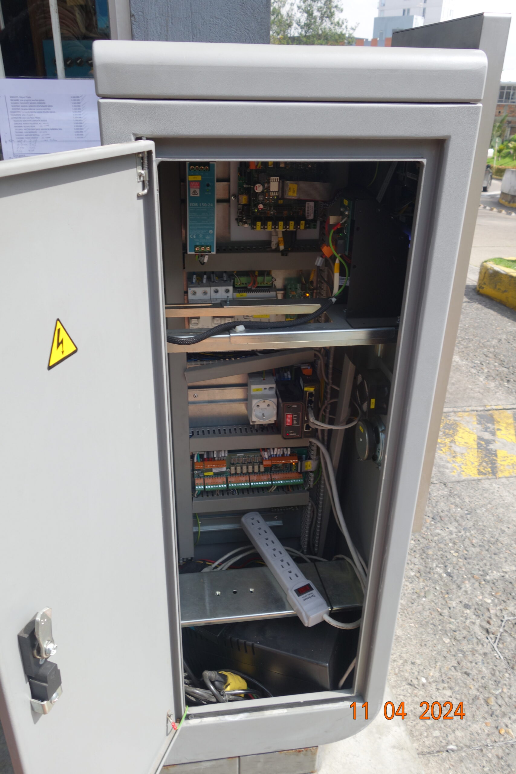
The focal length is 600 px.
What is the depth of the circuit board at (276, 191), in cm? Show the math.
Opposite edges: (230, 196), (333, 196)
Actual size ≈ 15.7 cm
Size in the image = 333 − 230 = 103 px
Distance from the camera = focal length × actual size ÷ size in the image = 600 × 15.7 ÷ 103 = 91.5 cm
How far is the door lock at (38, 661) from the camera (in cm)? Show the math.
Opposite edges: (33, 618), (47, 713)
Actual size ≈ 9.1 cm
Size in the image = √((47 − 33)² + (713 − 618)²) = 96 px
Distance from the camera = focal length × actual size ÷ size in the image = 600 × 9.1 ÷ 96 = 56.9 cm
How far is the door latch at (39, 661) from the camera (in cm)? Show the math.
Opposite edges: (34, 617), (47, 713)
Actual size ≈ 9.2 cm
Size in the image = √((47 − 34)² + (713 − 617)²) = 97 px
Distance from the camera = focal length × actual size ÷ size in the image = 600 × 9.2 ÷ 97 = 56.9 cm
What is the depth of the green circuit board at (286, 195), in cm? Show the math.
Opposite edges: (231, 195), (330, 195)
Actual size ≈ 15.2 cm
Size in the image = 330 − 231 = 99 px
Distance from the camera = focal length × actual size ÷ size in the image = 600 × 15.2 ÷ 99 = 92.1 cm
